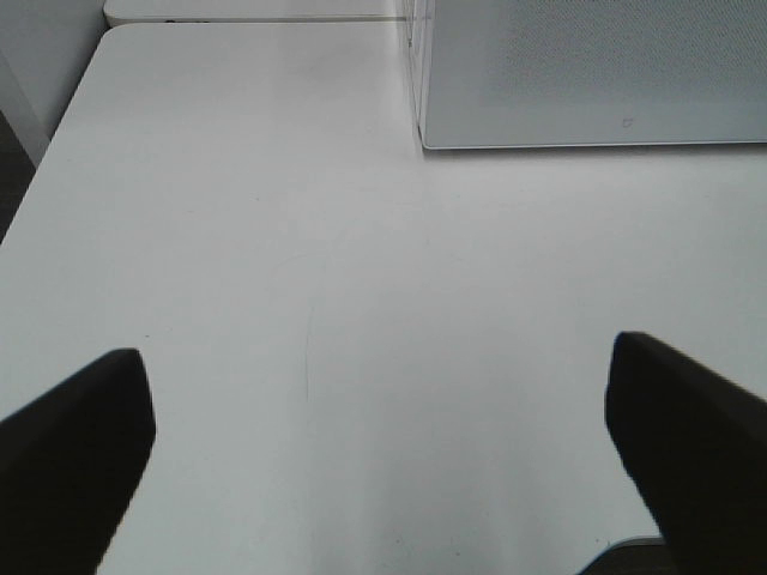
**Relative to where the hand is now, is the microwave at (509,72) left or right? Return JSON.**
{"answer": "right"}

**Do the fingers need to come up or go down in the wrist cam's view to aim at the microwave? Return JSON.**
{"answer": "up"}

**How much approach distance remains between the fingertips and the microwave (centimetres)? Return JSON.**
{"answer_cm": 38.5}

